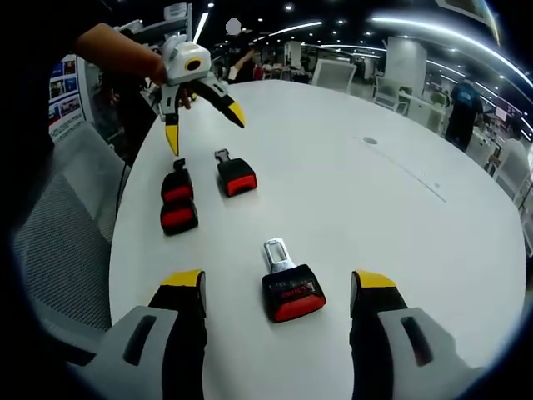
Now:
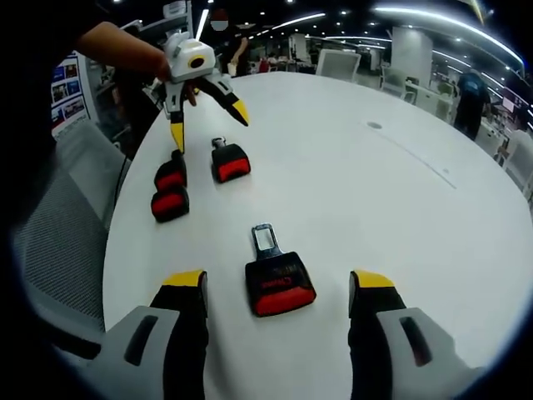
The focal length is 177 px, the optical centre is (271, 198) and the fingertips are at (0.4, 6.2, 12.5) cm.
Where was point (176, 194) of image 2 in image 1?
[186, 208]
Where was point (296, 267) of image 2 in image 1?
[308, 277]
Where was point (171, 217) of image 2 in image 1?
[180, 230]
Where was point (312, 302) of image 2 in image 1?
[322, 307]
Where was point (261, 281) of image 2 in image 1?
[278, 290]
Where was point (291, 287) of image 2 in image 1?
[305, 295]
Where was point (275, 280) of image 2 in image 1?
[291, 289]
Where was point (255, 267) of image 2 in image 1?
[271, 279]
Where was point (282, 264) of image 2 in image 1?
[295, 275]
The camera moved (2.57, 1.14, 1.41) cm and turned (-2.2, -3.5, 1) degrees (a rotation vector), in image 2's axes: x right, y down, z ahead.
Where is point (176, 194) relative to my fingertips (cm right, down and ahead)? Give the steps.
Same point in image 1: (186, 208)
Lens distortion: too large to triangulate
Estimated depth: about 20.7 cm
Right of the camera: about -12.3 cm
Down from the camera: about -0.4 cm
Offset = (right, down, depth) - fingertips = (-12.3, -0.4, 20.7) - (0.4, 6.2, 12.5) = (-12.7, -6.6, 8.2) cm
Between the fingers? no
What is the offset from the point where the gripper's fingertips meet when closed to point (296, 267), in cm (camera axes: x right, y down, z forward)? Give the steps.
Same point in image 1: (308, 277)
Lens distortion: too large to triangulate
Estimated depth: about 13.6 cm
Right of the camera: about 2.0 cm
Down from the camera: about 5.7 cm
Offset = (right, down, depth) - fingertips = (2.0, 5.7, 13.6) - (0.4, 6.2, 12.5) = (1.6, -0.5, 1.1) cm
Between the fingers? maybe
